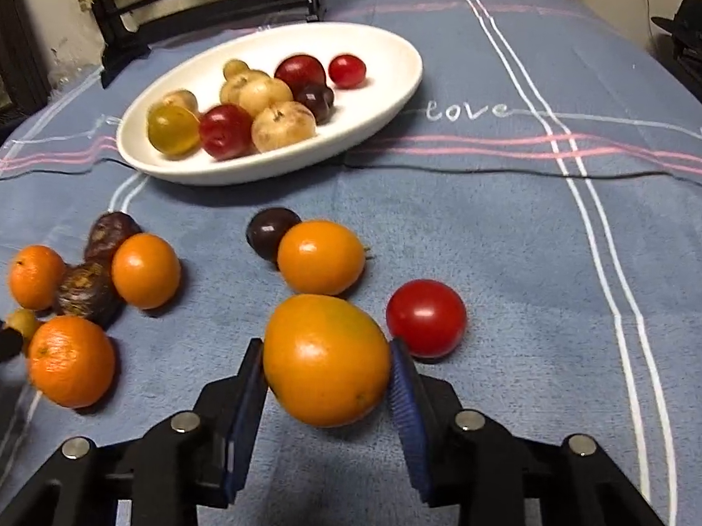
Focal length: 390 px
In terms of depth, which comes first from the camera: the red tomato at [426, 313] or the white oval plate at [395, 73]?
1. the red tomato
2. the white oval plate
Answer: 1
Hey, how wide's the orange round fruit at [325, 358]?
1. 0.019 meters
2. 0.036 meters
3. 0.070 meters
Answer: 2
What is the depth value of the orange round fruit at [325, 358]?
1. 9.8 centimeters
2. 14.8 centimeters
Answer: 1
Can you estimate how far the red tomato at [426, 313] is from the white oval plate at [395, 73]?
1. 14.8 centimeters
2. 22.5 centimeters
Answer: 2
